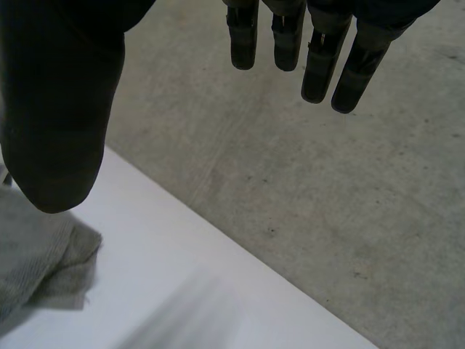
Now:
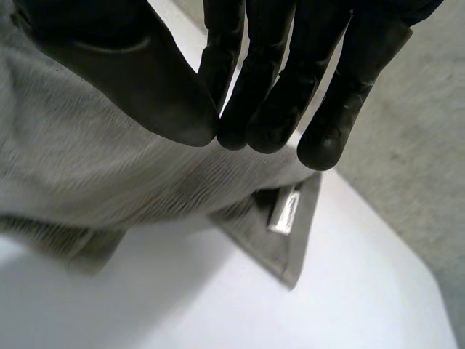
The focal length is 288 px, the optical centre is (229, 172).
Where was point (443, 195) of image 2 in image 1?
[410, 304]
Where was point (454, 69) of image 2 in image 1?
[378, 195]
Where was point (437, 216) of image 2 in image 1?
[413, 325]
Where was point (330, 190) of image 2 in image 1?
[306, 328]
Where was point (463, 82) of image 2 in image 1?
[388, 205]
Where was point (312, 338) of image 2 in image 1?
out of view
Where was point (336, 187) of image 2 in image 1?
[312, 319]
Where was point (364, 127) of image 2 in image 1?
[321, 252]
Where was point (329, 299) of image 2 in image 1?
out of view
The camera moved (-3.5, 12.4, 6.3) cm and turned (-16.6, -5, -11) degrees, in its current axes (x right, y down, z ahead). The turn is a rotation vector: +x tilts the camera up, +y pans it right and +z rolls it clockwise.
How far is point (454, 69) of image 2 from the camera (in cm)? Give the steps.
In image 1: (378, 195)
Lens distortion: small
Corrected for the turn = (378, 195) rotated by (16.6, 5, 11) degrees = (413, 143)
Parallax in y = 143 - 69 = 74 px
Pixels from centre = 143 - 172 = -29 px
Depth = (focal length * move down - pixels from centre * move ahead) / parallax = (288 * 12.4 - (-29) * 6.3) / 74 = (3571.2 - (-182.7)) / 74 = 3753.9 / 74 = 50.7 cm
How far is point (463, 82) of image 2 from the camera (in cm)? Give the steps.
In image 1: (388, 205)
Lens distortion: small
Corrected for the turn = (388, 205) rotated by (16.6, 5, 11) degrees = (420, 155)
Parallax in y = 155 - 82 = 73 px
Pixels from centre = 155 - 172 = -17 px
Depth = (focal length * move down - pixels from centre * move ahead) / parallax = (288 * 12.4 - (-17) * 6.3) / 73 = (3571.2 - (-107.1)) / 73 = 3678.3 / 73 = 50.4 cm
